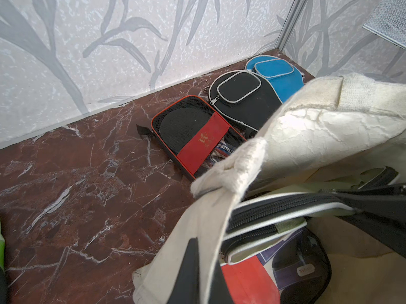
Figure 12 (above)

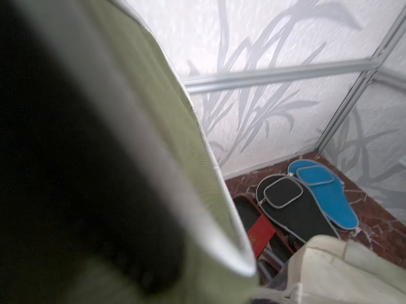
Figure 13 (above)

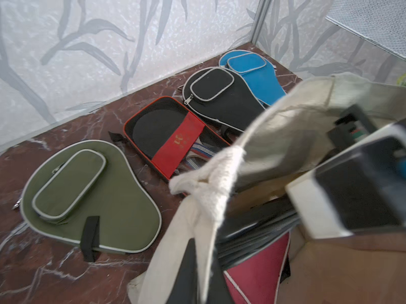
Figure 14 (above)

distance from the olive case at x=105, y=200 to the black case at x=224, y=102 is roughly 0.374 meters
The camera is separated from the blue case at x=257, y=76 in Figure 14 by 0.574 meters.
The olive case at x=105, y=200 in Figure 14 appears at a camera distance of 0.345 meters.
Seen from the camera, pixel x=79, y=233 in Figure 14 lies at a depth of 0.312 meters.
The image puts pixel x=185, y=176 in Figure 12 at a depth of 0.398 meters.
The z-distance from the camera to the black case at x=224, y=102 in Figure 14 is 0.492 meters.
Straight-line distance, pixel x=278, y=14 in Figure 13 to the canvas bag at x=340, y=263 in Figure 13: 0.485 meters.
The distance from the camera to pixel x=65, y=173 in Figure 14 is 0.354 meters.
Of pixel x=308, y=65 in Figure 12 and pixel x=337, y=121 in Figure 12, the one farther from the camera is pixel x=308, y=65 in Figure 12.
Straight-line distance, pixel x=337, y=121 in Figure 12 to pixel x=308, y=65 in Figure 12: 0.728 meters.
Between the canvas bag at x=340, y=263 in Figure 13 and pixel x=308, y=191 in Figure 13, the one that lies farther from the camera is pixel x=308, y=191 in Figure 13.
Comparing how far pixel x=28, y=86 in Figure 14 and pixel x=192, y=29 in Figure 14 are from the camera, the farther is pixel x=192, y=29 in Figure 14.
